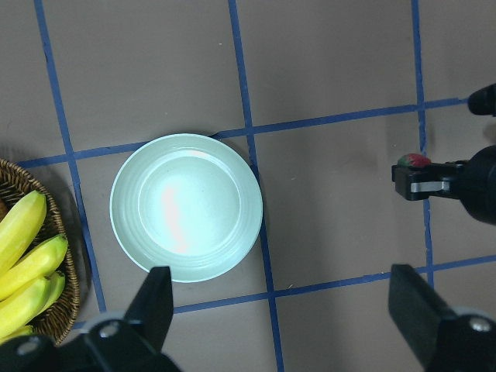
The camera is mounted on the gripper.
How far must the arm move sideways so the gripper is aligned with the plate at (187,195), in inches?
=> It comes to 4.3 inches left.
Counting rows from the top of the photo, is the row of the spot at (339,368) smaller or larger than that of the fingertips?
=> The row number is larger for the spot at (339,368).
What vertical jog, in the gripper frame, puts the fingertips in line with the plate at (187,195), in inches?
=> It's 1.7 inches down in the gripper's frame.
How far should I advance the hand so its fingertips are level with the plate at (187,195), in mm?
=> 323 millimeters more.
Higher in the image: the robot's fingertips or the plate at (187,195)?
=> The plate at (187,195) is higher in the image.
